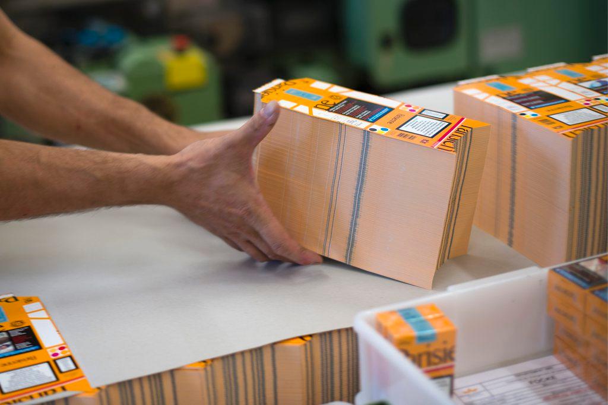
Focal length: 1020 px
### What's the 3D distance the cigarette pack with blue stripe at x=424, y=339 to the sheet of paper on table at x=525, y=385 (cm)?
13.6 centimeters

### Jaw opening for the cigarette pack with blue stripe at x=424, y=339 (cm)?
4.8 centimeters

### Determine the length of the cigarette pack with blue stripe at x=424, y=339. Answer in cm.
7.9 centimeters

### Which of the two, the stacked product bundle at x=370, y=177 or the cigarette pack with blue stripe at x=424, y=339, is further from the camera?
The stacked product bundle

